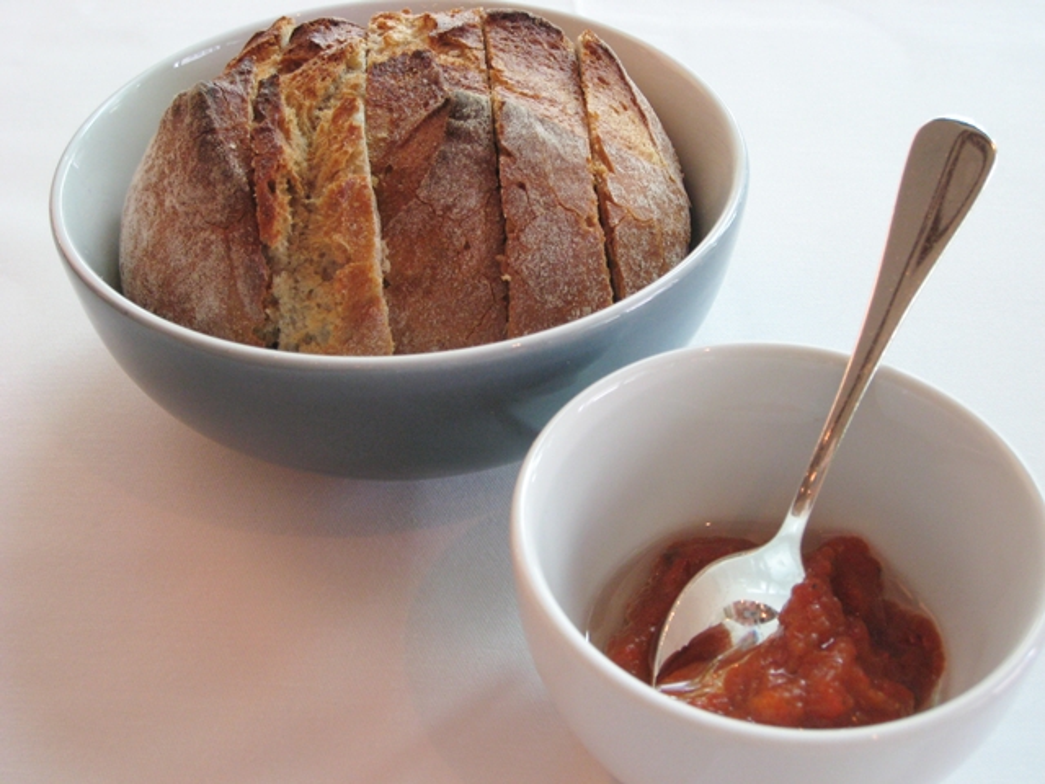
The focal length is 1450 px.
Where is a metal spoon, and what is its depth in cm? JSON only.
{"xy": [898, 281], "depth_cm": 32.0}
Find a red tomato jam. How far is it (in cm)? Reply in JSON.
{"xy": [805, 650], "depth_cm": 29.5}
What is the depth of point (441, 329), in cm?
34.9
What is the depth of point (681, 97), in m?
0.421
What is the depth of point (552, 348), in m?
0.326
